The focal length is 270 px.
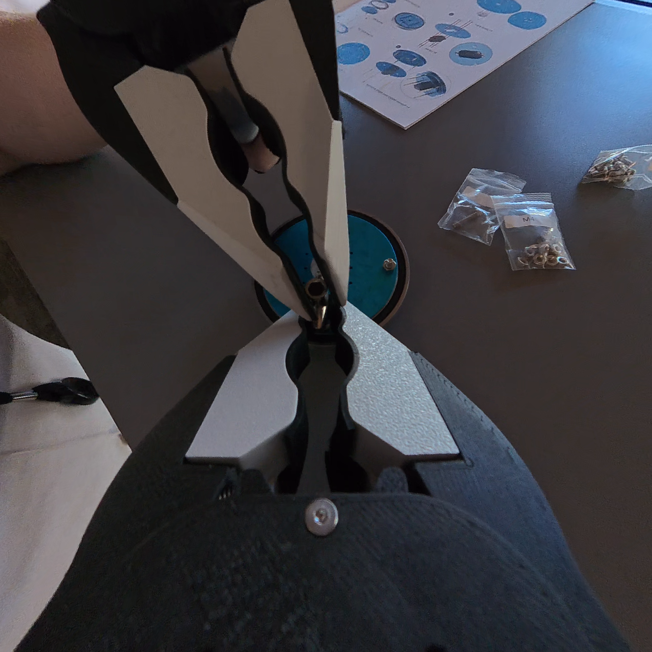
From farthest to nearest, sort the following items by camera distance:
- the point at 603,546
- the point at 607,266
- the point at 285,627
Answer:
the point at 607,266, the point at 603,546, the point at 285,627

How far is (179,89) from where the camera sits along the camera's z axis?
92 mm

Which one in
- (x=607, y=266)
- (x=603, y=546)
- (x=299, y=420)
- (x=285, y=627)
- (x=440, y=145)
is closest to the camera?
(x=285, y=627)

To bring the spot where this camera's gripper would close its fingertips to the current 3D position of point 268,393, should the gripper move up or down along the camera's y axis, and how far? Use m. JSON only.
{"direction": "down", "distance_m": 0.033}

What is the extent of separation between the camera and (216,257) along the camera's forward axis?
8.22 inches

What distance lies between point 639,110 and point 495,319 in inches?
9.16

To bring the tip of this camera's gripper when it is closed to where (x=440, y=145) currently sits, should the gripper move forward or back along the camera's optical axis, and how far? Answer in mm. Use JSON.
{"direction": "forward", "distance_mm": 76}

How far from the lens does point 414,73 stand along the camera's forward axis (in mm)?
270

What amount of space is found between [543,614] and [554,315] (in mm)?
170

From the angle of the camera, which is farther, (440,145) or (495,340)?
(440,145)

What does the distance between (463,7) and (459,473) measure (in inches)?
18.80

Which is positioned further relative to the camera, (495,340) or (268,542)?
(495,340)

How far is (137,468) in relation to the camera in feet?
0.202

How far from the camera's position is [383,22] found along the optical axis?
31.1 centimetres

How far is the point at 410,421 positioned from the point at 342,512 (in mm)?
30

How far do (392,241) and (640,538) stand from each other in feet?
0.598

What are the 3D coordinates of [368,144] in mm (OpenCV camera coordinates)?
(37, -159, 240)

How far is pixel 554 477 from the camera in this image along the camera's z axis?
5.27 inches

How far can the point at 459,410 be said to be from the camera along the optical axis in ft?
0.247

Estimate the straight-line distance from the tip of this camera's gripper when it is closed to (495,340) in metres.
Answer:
0.105

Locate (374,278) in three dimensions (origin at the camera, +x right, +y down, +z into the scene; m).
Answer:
(0.028, -0.028, 0.158)

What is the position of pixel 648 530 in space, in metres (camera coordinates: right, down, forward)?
(0.144, 0.091, 0.122)

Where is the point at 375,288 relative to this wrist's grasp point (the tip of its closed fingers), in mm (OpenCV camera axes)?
(30, -8, 3)

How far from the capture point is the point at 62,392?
192 mm

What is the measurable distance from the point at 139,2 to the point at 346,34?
0.329 meters

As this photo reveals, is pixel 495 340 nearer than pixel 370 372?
No

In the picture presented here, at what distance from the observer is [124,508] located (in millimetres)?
55
